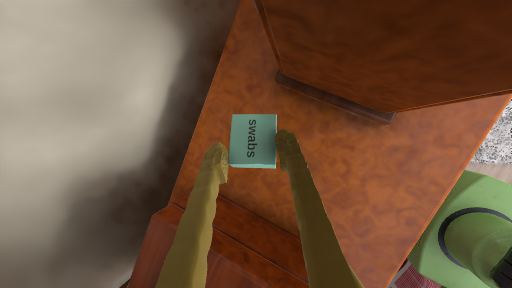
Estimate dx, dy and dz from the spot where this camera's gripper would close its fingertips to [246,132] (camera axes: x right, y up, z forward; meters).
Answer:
(-0.005, 0.016, 0.003)

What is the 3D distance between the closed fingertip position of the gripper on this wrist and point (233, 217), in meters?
0.124

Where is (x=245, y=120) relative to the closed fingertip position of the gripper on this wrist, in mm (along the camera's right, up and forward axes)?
(-6, 28, 6)

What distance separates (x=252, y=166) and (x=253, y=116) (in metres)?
0.048

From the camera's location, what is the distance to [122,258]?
41.4 cm

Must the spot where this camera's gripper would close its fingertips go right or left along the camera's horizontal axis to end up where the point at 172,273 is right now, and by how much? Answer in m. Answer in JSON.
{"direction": "left", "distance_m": 0.025}

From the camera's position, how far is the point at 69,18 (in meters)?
0.173

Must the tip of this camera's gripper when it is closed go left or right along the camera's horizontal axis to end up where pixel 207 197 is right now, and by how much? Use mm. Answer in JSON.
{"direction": "left", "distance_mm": 23}

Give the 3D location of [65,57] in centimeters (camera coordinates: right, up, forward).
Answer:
(-18.8, 8.5, 18.2)

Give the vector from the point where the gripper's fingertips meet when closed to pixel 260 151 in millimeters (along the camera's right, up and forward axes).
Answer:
(8, -2, -4)

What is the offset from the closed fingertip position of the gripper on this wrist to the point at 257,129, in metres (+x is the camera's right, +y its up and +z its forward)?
(0.005, 0.019, 0.003)

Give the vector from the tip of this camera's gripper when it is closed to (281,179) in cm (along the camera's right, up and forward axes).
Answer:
(4.1, -4.7, 9.7)

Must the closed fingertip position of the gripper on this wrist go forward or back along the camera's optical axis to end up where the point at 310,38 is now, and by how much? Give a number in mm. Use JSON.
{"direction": "back", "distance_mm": 61}

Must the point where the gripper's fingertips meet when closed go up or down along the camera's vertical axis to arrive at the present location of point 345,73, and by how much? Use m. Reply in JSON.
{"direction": "up", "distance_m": 0.059}

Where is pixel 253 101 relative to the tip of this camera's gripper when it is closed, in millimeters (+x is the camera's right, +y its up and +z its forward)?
(0, 68, 98)

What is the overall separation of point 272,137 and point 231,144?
39 millimetres

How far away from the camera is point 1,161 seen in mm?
173

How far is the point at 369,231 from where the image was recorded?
0.247 meters

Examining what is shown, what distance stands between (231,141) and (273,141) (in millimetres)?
40

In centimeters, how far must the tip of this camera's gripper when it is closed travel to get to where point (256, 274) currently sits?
12.1
